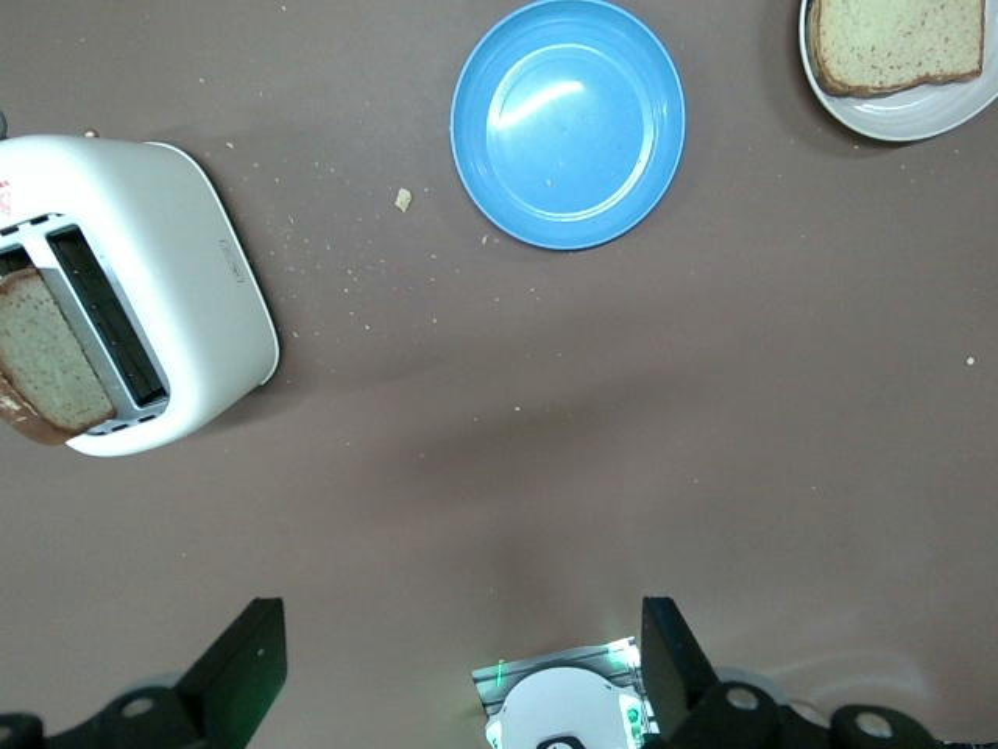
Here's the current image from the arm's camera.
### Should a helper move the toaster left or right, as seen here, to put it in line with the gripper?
right

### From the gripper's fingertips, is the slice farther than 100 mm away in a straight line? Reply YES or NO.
YES

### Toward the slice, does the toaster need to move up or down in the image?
down

